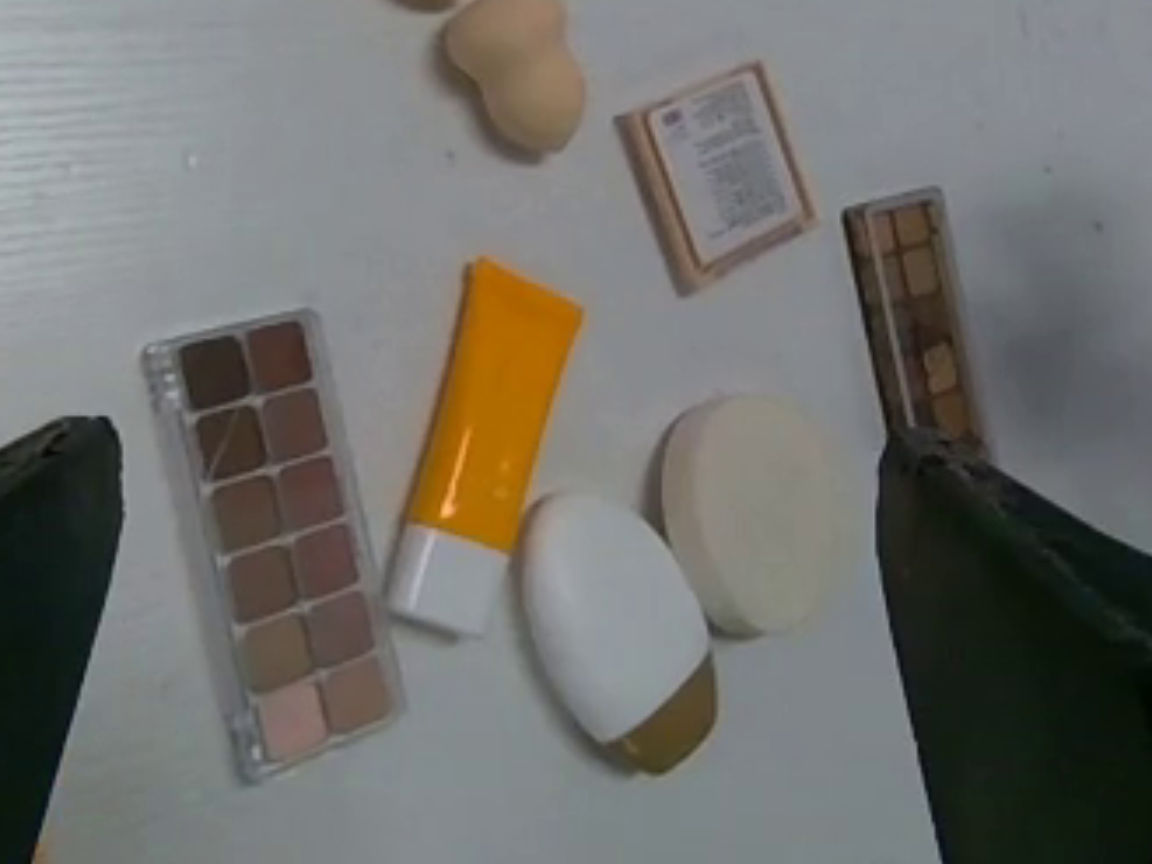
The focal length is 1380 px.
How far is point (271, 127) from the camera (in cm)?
41.7
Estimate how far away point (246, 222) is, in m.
0.411
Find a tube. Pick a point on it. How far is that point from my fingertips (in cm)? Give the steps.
Where the fingertips would meet: at (491, 451), depth ≈ 14.9 cm
Tube: at (488, 435), depth ≈ 43.3 cm
Ahead = object depth - fingertip depth = 43.3 - 14.9 = 28.4 cm
Right of the fingertips ≈ -1.1 cm
Down from the fingertips ≈ 2.7 cm
Straight-line distance = sqrt(ahead^2 + right^2 + down^2) = sqrt(28.4^2 + (-1.1)^2 + 2.7^2) = 28.5 cm
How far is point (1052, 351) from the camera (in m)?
0.630
